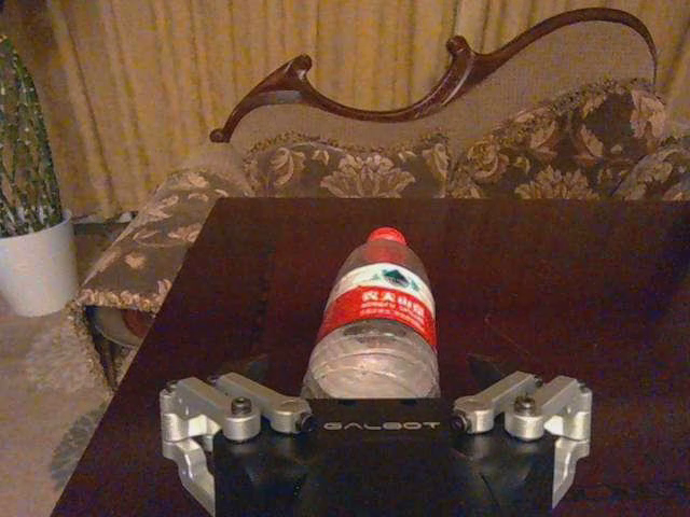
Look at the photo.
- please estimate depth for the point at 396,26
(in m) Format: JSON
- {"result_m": 1.917}
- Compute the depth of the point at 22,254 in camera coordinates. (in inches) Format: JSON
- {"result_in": 57.2}
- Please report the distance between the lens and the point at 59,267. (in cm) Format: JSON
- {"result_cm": 157.5}
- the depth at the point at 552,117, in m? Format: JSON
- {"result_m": 1.394}
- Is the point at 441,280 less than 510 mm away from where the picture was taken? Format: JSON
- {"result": true}
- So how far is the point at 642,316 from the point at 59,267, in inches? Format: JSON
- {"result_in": 71.1}
